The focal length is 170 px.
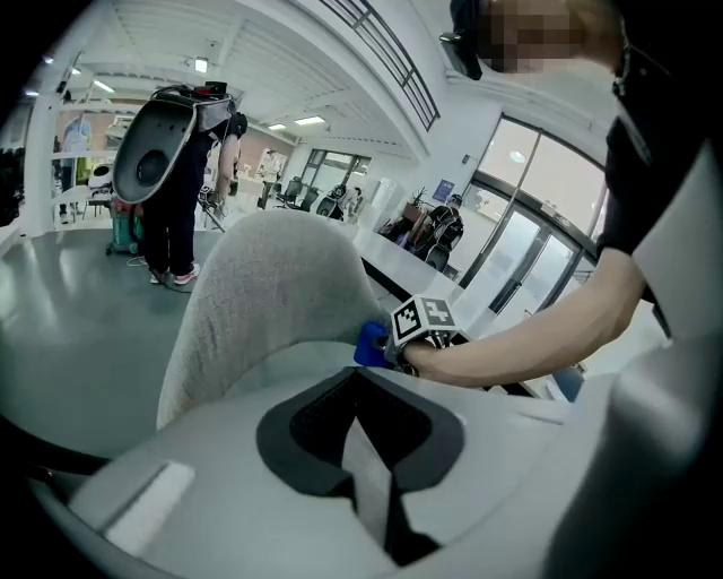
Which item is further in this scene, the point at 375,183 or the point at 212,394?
the point at 375,183

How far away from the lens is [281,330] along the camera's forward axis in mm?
302

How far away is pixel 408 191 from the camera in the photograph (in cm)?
328.8

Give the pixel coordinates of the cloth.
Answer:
(369, 346)

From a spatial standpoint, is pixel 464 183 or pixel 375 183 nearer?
pixel 464 183

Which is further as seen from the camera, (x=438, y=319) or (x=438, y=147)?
(x=438, y=147)

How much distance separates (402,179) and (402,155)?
1.988ft

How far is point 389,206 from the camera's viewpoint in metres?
3.286

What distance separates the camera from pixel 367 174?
3.829m

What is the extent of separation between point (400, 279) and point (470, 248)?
3.374 metres

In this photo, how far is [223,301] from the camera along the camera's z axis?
0.176 meters

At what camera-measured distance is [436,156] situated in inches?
112.32

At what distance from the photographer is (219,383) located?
0.179 meters

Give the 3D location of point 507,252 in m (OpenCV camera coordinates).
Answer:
(2.862, -0.716, 2.633)

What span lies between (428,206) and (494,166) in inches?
68.79

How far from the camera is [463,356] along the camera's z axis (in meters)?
0.186

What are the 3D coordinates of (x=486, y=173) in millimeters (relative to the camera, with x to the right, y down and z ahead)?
(2564, -2341, 2564)

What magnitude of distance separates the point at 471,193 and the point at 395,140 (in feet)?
6.033
